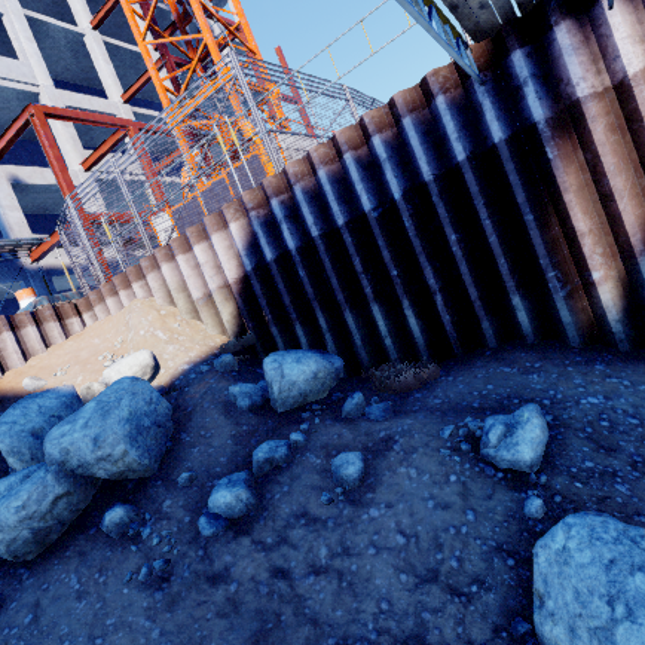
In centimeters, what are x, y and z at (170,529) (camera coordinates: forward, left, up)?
(509, 164, -225)

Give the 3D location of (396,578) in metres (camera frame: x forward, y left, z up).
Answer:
(3.91, -0.62, -2.16)

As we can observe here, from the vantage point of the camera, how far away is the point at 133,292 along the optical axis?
1037cm

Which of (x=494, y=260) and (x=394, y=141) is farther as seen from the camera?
(x=394, y=141)

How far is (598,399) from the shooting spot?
5129 millimetres

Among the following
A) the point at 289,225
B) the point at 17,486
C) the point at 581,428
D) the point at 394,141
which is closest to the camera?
the point at 581,428

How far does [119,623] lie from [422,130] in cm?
670

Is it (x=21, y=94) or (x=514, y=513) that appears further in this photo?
(x=21, y=94)

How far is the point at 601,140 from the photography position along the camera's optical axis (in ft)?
18.3

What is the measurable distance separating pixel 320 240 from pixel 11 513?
540 centimetres

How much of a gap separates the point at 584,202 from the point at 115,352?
8376 mm

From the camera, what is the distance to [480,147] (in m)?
6.37

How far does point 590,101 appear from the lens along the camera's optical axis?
18.2ft

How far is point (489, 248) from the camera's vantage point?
6465 millimetres

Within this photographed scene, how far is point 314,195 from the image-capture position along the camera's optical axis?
771 centimetres

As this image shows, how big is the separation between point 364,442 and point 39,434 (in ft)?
15.9

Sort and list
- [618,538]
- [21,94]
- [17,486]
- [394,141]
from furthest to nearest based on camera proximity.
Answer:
[21,94], [394,141], [17,486], [618,538]

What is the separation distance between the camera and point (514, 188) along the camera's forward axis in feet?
20.1

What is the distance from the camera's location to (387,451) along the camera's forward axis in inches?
200

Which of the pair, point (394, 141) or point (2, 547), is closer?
point (2, 547)

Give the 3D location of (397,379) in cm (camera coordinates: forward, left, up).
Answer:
(634, -101, -78)

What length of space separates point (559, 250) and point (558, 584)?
14.3 feet

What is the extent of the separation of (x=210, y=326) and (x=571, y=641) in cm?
769
